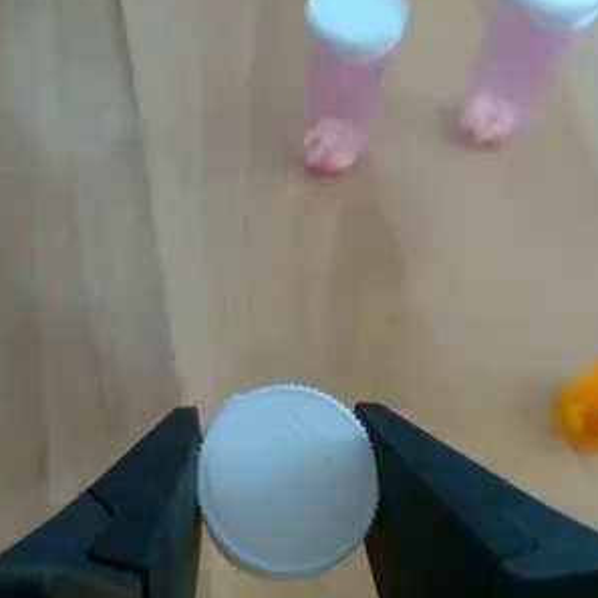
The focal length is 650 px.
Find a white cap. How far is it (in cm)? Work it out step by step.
Position in the image: (284, 462)
Edge pixels: (288, 387), (288, 576)
Span in the image = 576 - 387 = 189 px
Physical span ≈ 2.6 cm
Depth = focal length * physical span / span in the image = 650 * 2.6 / 189 = 8.9 cm
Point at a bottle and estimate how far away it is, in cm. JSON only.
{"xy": [357, 7], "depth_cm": 17.8}
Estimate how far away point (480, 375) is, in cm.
20.0
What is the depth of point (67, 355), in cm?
35.9
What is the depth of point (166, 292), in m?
0.21
